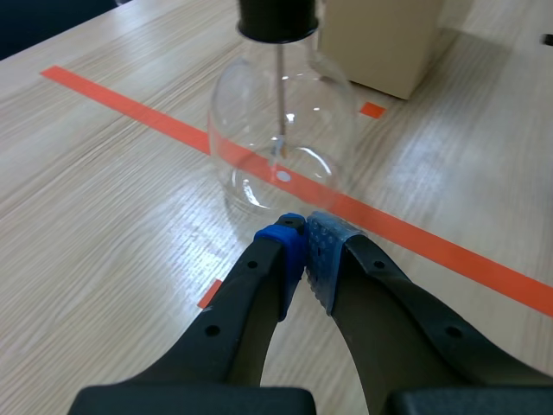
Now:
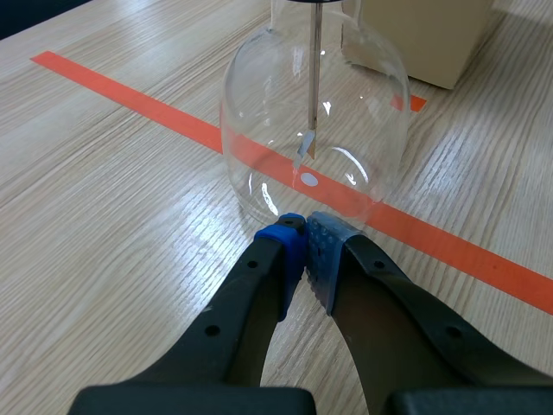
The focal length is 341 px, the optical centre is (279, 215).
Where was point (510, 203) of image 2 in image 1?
[448, 193]
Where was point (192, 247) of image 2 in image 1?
[186, 231]
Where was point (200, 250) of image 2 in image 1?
[192, 233]
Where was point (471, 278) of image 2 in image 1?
[411, 252]
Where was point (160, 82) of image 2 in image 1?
[156, 93]
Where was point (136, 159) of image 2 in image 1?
[137, 160]
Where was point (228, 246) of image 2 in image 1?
[216, 230]
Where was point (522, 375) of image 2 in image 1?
on the gripper
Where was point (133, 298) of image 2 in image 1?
[138, 272]
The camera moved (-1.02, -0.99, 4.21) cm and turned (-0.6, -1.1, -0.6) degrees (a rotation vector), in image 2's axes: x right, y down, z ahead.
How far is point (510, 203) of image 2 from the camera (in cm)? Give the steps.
In image 1: (448, 193)
Lens distortion: small
Corrected for the turn = (448, 193) rotated by (0.6, 1.1, 0.6) degrees = (457, 191)
Disparity in x = 457 − 510 = -53 px
Pixels from centre = 457 − 279 = 178 px
Depth = (focal length × move right − pixels from centre × move ahead) / disparity = (341 × (-1.02) − 178 × 4.21) / (-53) = (-347.82 − 749.38) / (-53) = -1097.2 / (-53) = 20.7 cm
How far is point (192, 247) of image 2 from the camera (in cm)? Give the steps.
In image 1: (186, 231)
Lens distortion: small
Corrected for the turn = (186, 231) rotated by (0.6, 1.1, 0.6) degrees = (193, 226)
Disparity in y = 226 − 247 = -21 px
Pixels from centre = 226 − 215 = 11 px
Depth = (focal length × move down − pixels from centre × move ahead) / disparity = (341 × (-0.99) − 11 × 4.21) / (-21) = (-337.59 − 46.31) / (-21) = -383.9 / (-21) = 18.3 cm
